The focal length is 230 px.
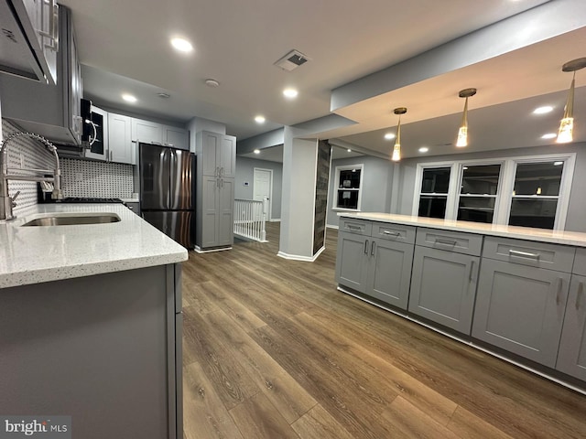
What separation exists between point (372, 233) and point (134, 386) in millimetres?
2256

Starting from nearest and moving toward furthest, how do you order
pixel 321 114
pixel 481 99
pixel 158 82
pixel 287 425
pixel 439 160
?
pixel 287 425 → pixel 481 99 → pixel 158 82 → pixel 321 114 → pixel 439 160

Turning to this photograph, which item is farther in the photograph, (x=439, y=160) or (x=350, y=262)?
(x=439, y=160)

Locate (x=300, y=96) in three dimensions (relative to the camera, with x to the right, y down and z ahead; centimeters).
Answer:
(9, -146, 274)

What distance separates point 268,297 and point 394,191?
18.8ft

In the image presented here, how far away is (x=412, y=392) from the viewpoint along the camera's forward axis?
4.68 ft

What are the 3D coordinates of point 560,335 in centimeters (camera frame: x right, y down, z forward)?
(175, 76, 151)

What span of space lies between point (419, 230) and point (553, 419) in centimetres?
136

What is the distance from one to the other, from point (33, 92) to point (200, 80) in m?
1.35

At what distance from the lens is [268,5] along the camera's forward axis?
1.44 meters

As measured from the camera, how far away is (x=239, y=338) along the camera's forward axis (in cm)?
186

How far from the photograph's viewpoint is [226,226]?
4590mm

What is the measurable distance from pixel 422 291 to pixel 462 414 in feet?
3.17

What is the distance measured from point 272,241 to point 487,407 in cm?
455

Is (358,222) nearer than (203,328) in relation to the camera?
No

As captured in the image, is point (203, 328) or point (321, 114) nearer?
point (203, 328)

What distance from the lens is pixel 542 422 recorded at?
1275 millimetres

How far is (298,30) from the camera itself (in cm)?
164

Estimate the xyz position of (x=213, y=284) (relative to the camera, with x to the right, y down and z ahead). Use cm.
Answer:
(-100, 82, 289)

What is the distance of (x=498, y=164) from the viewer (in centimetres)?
519

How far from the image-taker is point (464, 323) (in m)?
1.90

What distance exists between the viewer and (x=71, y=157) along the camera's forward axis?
3422 mm

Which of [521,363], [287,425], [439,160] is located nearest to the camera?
[287,425]
